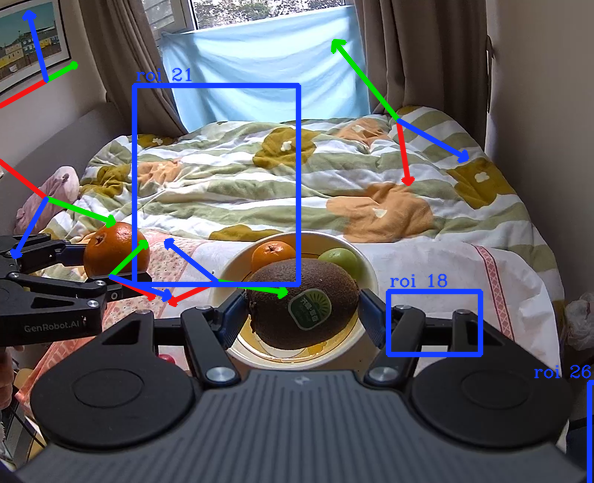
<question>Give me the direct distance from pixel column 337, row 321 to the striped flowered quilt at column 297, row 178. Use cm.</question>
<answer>78.2 cm.</answer>
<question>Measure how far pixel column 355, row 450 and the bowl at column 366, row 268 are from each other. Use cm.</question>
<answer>29.1 cm.</answer>
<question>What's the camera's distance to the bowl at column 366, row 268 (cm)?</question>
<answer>31.8 cm.</answer>
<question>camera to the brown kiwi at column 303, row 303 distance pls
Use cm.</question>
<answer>11.8 cm.</answer>
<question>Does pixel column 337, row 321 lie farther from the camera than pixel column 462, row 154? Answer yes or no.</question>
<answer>No.</answer>
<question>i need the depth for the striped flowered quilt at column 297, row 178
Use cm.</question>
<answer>87.9 cm.</answer>
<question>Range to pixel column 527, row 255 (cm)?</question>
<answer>46.7 cm.</answer>
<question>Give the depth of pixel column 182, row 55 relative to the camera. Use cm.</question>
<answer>130.2 cm.</answer>
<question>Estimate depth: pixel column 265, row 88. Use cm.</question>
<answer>140.7 cm.</answer>
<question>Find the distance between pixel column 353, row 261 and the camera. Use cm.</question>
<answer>31.5 cm.</answer>
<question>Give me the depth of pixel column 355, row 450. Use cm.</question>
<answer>3.5 cm.</answer>
